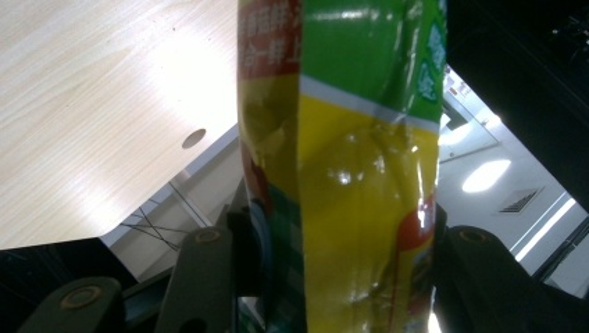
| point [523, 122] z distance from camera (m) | 1.418 |
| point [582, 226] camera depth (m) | 2.401 |
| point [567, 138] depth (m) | 1.341 |
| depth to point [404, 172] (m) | 0.063 |
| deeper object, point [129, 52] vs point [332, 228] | point [129, 52] |
